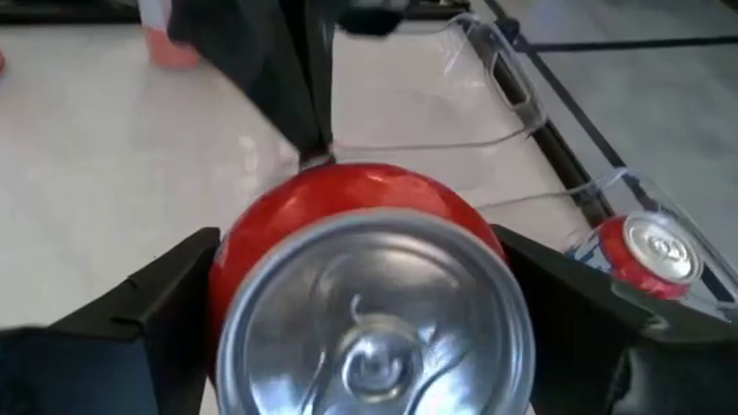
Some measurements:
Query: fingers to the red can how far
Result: 36 mm.
